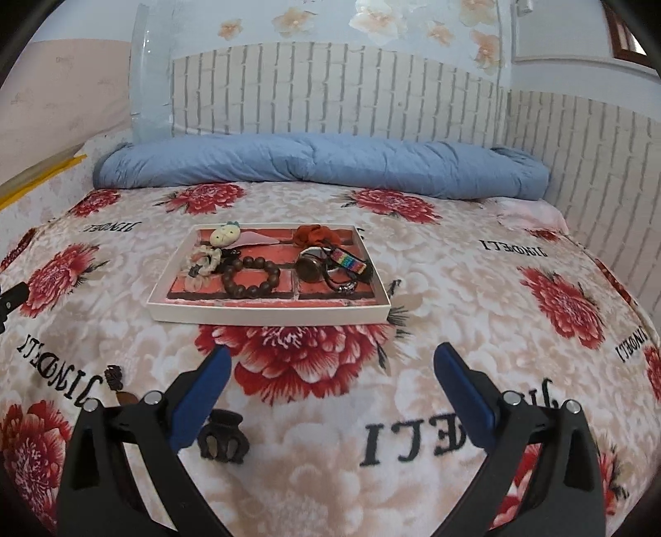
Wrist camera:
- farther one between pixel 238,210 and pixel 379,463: pixel 238,210
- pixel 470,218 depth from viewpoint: 725 mm
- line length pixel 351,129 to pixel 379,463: 1277 mm
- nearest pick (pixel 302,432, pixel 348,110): pixel 302,432
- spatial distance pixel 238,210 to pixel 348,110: 827 mm
